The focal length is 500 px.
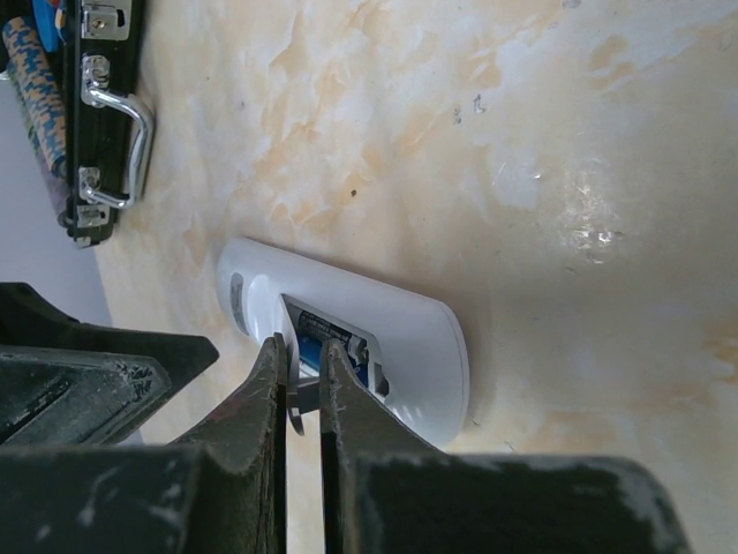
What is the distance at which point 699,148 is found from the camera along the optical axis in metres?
0.093

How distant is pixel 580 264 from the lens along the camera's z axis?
4.52 inches

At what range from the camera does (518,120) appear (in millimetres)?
118

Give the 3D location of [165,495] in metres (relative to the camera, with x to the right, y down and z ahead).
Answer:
(-0.013, 0.014, 0.031)

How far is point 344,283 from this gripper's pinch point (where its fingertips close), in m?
0.031

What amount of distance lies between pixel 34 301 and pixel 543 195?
0.787ft

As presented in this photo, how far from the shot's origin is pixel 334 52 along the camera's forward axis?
160 mm

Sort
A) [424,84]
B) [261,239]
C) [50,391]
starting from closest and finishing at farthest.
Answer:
[424,84] → [50,391] → [261,239]

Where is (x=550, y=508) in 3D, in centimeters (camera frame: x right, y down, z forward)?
(1.2, 1.5, 3.3)

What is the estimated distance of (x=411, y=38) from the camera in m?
0.136

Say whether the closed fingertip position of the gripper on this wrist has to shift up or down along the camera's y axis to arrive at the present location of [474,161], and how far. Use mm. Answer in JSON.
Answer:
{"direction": "up", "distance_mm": 51}

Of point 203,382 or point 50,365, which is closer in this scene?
point 50,365

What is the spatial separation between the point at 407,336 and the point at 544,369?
0.038 meters

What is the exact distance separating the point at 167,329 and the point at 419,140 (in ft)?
1.007

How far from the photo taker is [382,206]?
160 mm

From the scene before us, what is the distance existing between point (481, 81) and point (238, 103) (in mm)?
129

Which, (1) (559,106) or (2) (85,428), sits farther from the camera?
(2) (85,428)

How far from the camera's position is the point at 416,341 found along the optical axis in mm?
144

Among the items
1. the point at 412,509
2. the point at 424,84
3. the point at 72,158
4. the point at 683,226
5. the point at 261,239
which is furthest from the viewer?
the point at 72,158

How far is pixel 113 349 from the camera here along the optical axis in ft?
0.726

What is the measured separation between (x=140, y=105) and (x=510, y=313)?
0.839 ft

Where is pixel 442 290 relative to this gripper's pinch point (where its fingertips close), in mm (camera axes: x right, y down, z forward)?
(39, -18, 0)

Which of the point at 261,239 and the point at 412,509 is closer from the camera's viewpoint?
the point at 412,509

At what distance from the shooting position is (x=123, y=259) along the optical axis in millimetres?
443

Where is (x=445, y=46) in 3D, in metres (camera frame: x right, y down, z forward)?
(0.019, -0.058, 0.128)

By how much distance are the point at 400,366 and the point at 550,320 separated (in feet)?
0.144

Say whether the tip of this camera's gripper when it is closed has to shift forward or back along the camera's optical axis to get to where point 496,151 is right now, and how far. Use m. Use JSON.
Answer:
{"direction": "back", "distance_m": 0.023}
